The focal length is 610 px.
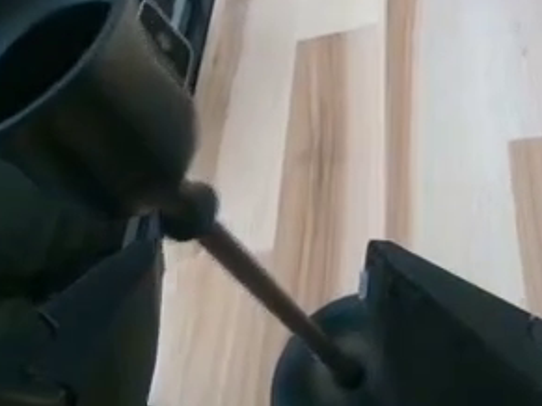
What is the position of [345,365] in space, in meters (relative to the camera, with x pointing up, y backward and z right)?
(-0.047, -0.183, 0.021)

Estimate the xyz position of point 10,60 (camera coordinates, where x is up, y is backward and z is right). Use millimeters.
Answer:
(19, -76, -35)

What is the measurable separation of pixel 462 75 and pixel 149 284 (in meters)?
0.187

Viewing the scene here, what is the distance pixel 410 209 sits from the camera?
0.223 metres

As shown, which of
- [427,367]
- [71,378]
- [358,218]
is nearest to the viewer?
[71,378]

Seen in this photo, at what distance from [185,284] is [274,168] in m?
0.061

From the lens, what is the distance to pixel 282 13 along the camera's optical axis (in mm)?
304

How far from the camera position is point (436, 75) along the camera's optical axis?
9.72 inches

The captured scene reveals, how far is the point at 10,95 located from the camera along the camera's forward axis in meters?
0.076

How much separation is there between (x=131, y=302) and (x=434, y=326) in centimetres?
4.0

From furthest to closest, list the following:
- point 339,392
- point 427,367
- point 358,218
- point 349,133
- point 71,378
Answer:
point 349,133, point 358,218, point 339,392, point 427,367, point 71,378

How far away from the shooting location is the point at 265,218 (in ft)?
0.804

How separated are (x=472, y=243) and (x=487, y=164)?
0.100 ft

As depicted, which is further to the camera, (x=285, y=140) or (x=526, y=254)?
(x=285, y=140)

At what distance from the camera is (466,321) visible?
0.246 ft

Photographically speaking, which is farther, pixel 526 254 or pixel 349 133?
pixel 349 133

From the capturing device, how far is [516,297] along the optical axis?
0.638ft

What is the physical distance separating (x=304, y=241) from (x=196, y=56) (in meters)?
0.133

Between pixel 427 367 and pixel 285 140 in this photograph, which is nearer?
pixel 427 367

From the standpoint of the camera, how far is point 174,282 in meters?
0.248

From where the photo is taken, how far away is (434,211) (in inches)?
8.61

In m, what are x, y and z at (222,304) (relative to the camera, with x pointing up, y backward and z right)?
(-0.039, -0.234, -0.019)

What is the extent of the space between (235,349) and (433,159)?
0.329 feet
